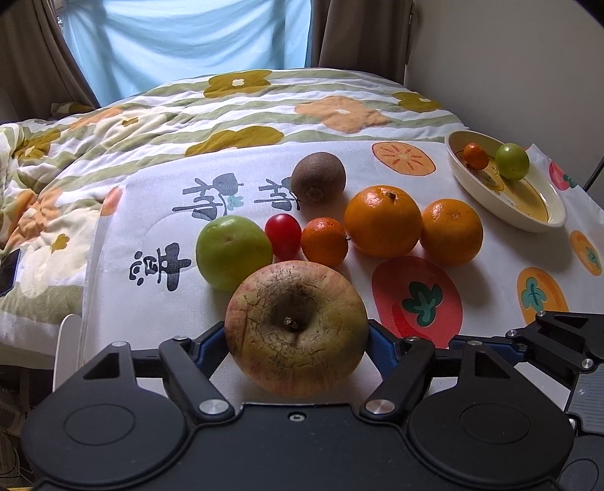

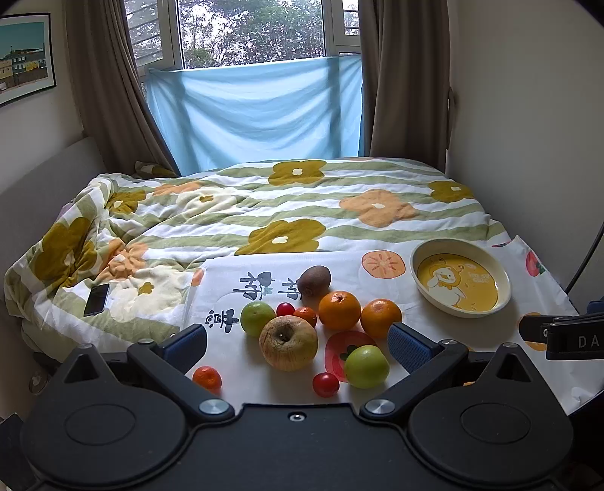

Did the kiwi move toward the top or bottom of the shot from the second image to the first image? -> Top.
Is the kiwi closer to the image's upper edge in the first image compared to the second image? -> Yes.
